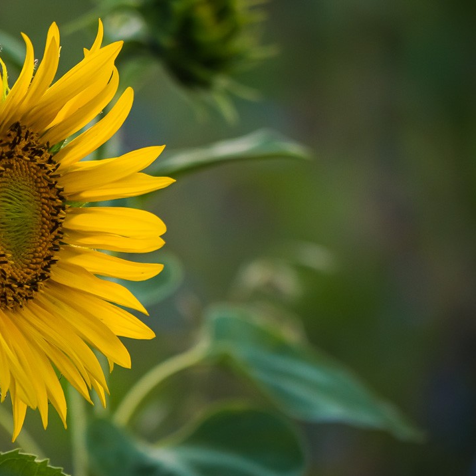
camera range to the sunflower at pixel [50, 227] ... 0.458 m
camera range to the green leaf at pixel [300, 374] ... 0.688 m
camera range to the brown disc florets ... 0.448 m
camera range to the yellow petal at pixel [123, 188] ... 0.456 m
